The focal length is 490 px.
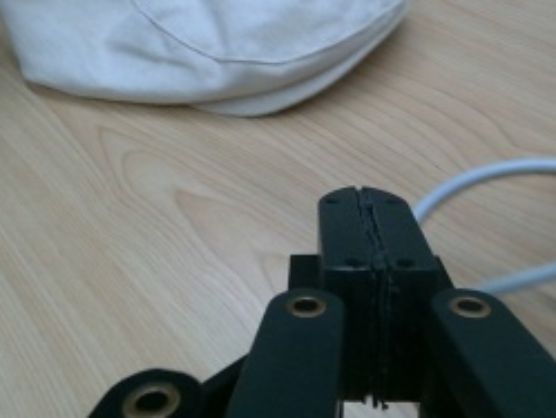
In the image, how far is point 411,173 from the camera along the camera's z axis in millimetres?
211

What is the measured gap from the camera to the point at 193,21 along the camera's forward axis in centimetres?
25.2

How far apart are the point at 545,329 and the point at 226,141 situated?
0.530 ft

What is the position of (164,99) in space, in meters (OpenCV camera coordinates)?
(-0.059, -0.058, 0.259)

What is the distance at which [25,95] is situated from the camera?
0.295m

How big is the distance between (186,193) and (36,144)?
97 millimetres

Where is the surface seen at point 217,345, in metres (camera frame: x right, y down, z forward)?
(-0.021, 0.048, 0.174)

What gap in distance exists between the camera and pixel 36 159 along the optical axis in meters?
0.255

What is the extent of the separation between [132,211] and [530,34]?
23.6cm

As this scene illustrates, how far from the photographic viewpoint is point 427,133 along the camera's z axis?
0.741 feet

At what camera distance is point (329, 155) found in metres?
0.226

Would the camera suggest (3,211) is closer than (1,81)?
Yes

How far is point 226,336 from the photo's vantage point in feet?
0.577

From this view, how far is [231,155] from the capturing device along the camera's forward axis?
9.31 inches

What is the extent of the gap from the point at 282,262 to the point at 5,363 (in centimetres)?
10.6

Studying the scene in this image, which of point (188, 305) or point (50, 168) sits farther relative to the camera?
point (50, 168)

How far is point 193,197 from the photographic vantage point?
222mm

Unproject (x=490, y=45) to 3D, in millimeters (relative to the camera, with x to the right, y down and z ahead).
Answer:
(120, -92, 262)

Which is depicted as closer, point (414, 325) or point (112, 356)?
point (414, 325)

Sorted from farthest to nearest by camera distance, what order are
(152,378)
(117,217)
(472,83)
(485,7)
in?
(485,7), (472,83), (117,217), (152,378)

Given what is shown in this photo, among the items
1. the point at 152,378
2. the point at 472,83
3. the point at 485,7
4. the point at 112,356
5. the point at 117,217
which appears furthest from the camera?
the point at 485,7

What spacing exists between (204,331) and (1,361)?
74 mm

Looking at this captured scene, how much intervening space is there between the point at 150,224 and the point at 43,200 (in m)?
0.059
